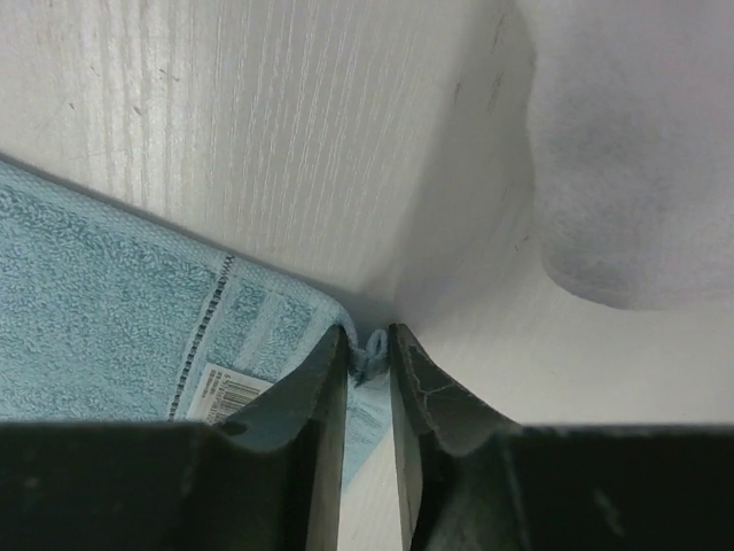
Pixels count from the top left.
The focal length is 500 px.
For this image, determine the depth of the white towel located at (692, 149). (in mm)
113 millimeters.

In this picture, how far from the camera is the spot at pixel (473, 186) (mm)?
125 millimeters.

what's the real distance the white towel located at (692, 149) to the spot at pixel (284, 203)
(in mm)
99 millimeters.

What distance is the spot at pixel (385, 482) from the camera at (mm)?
199 millimeters.

